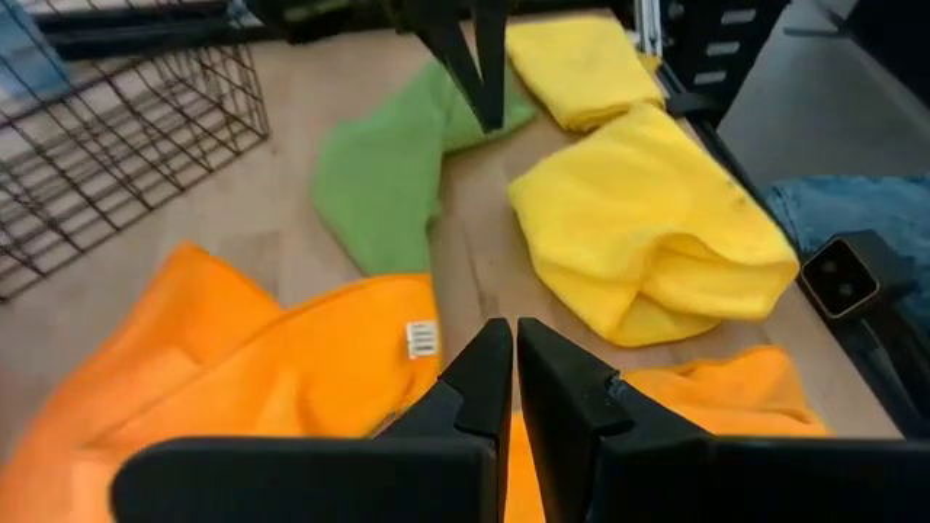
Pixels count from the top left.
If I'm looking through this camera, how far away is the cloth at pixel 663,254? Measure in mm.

301

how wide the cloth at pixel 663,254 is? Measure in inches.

6.2

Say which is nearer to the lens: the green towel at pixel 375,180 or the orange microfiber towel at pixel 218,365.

orange microfiber towel

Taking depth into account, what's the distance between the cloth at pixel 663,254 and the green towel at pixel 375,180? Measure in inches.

8.1

